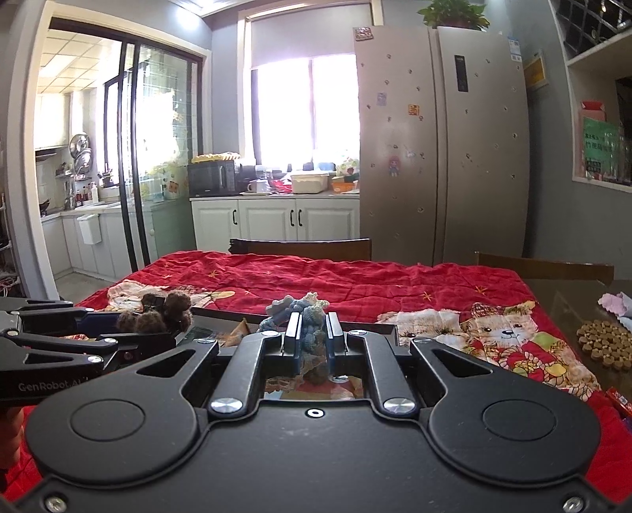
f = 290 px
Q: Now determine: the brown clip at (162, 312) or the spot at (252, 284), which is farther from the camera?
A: The spot at (252, 284)
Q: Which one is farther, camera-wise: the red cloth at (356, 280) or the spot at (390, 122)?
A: The spot at (390, 122)
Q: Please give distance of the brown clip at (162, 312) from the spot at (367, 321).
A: About 34.0 cm
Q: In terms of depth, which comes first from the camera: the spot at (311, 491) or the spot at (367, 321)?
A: The spot at (311, 491)
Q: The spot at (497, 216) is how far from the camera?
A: About 128.5 cm
